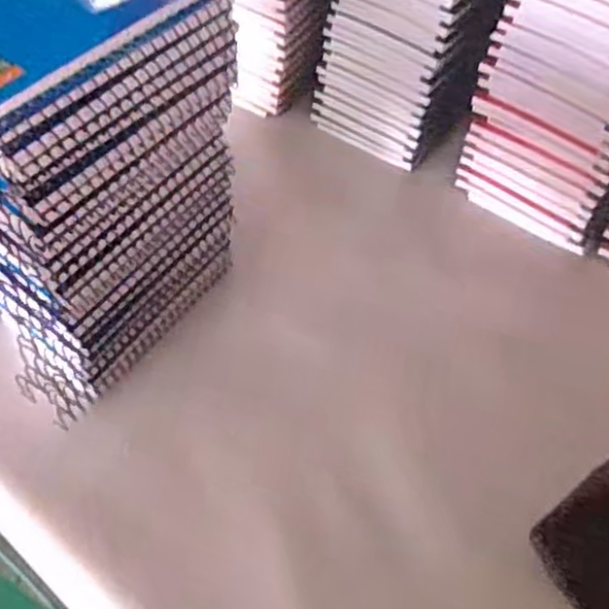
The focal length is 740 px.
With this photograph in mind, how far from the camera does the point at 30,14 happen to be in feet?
0.929

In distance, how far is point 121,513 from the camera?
42.2 cm

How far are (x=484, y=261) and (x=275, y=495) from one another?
0.205 meters

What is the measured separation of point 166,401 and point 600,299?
280mm

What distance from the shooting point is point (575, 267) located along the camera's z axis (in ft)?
1.733

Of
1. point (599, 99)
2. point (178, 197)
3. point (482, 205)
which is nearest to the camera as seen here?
point (178, 197)

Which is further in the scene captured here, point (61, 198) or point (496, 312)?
point (496, 312)

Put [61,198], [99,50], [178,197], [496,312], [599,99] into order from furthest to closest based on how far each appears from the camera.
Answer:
[496,312]
[599,99]
[178,197]
[61,198]
[99,50]

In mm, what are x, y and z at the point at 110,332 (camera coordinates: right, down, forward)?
(-109, 15, 414)

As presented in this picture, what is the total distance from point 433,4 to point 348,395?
0.241 m

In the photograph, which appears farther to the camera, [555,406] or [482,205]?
[482,205]

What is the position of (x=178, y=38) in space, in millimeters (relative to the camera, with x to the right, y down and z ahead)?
(-54, -115, 302)

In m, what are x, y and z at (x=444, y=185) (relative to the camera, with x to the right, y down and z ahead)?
(0.098, -0.090, 0.555)

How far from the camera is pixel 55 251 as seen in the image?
33.2 centimetres

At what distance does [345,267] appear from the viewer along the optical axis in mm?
493

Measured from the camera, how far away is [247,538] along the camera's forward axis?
42.1cm

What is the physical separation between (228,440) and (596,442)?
7.66 inches

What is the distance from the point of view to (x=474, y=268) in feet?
1.677

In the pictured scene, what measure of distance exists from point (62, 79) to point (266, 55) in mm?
291

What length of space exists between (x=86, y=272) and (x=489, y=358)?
0.242 meters

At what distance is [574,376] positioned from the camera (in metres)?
0.475

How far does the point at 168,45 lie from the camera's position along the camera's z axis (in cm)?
30.0
